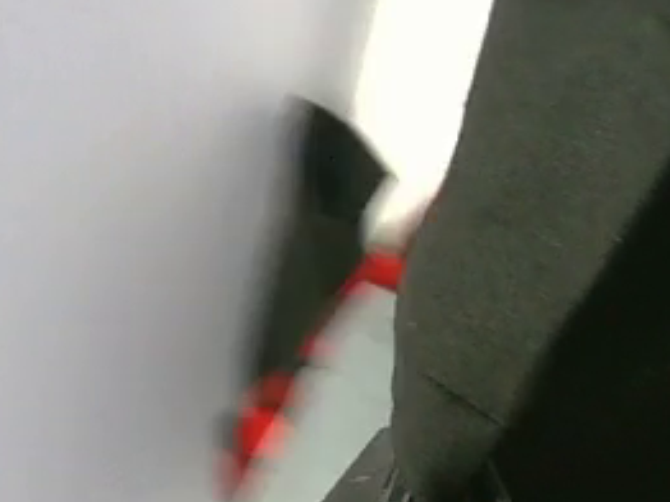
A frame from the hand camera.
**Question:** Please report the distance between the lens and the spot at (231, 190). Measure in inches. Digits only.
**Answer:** 30.1

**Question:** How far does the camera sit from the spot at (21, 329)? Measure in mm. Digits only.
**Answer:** 676

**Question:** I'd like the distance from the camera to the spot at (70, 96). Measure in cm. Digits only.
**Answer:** 66.5

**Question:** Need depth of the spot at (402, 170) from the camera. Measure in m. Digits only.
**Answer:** 0.776

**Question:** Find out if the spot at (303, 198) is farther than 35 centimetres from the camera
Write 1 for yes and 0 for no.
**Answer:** 1

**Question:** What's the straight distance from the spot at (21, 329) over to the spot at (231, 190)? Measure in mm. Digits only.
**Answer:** 181

